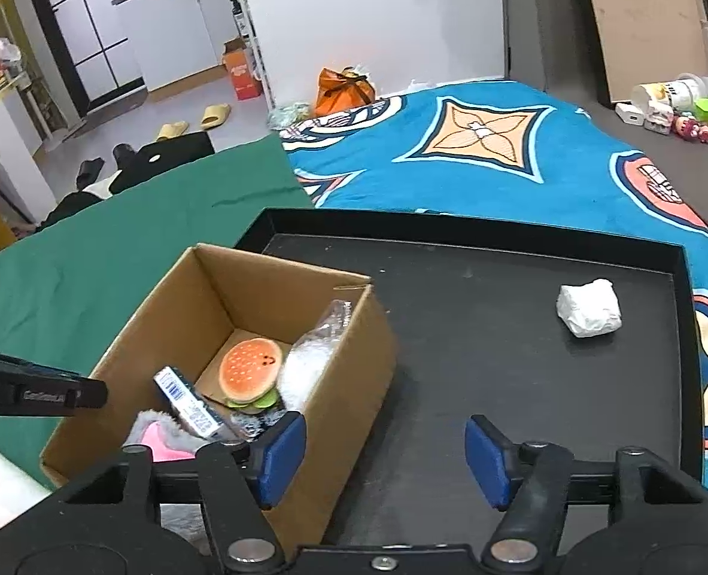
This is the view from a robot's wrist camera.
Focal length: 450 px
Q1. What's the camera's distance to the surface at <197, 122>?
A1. It's 200.9 centimeters away.

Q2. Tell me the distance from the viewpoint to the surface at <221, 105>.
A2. Roughly 196.1 centimeters.

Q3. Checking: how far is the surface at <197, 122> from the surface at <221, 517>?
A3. Close to 225.5 centimeters.

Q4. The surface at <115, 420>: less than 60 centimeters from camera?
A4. Yes.

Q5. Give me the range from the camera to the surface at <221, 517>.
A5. About 6.3 centimeters.

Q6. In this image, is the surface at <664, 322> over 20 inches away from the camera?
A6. No.

